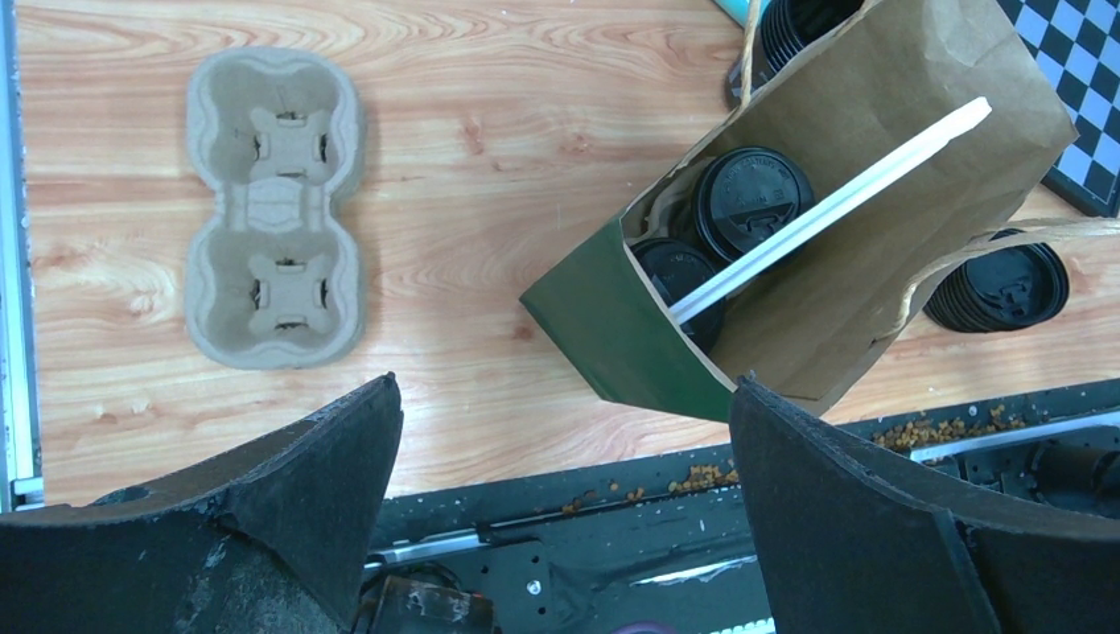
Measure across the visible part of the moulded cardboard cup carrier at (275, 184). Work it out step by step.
Physical size ~ 21.1 cm
Edge pixels: (274, 368), (276, 49)
Size in pixels = sqrt((276 - 274)**2 + (368 - 49)**2) = 319 px
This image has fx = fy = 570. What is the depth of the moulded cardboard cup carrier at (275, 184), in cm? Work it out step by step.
Distance = focal length * physical size / size in pixels = 570 * 21.1 / 319 = 37.7 cm
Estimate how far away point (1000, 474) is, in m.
0.553
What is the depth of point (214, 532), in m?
0.069
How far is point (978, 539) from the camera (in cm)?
6.0
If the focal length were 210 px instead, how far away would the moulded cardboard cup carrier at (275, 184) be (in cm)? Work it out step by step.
Distance = focal length * physical size / size in pixels = 210 * 21.1 / 319 = 13.9 cm
